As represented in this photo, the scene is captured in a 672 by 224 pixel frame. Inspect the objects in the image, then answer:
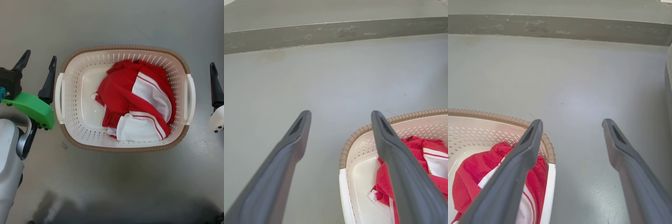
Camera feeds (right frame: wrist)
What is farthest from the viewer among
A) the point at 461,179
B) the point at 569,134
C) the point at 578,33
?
the point at 578,33

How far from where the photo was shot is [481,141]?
0.313 metres

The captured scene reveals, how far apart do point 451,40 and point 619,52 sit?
0.601m

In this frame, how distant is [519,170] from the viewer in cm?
7.4

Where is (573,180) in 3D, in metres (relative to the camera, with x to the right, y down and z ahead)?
(0.028, 0.139, 0.310)

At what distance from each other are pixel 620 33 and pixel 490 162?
0.493 metres

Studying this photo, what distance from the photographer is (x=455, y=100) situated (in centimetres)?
43.0

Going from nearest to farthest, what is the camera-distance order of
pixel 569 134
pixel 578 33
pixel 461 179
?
pixel 461 179
pixel 569 134
pixel 578 33

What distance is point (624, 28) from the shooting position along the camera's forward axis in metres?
0.447

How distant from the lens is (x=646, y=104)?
37.4cm

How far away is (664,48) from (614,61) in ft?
0.557

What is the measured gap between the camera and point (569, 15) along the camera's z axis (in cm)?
45.5

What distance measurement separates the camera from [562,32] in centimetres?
49.8

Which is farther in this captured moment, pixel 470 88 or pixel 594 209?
pixel 470 88

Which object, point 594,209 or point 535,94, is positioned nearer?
point 594,209

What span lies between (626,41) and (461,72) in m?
0.530

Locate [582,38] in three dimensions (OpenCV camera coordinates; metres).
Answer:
(0.076, -0.244, 0.499)

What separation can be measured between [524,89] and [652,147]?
35.0 cm

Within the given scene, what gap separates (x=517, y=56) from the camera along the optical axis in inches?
19.33

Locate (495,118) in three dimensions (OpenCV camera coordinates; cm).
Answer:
(-9.7, 1.0, 23.5)

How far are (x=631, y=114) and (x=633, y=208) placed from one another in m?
0.340

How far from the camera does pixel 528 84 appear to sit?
1.429ft

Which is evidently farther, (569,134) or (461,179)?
(569,134)
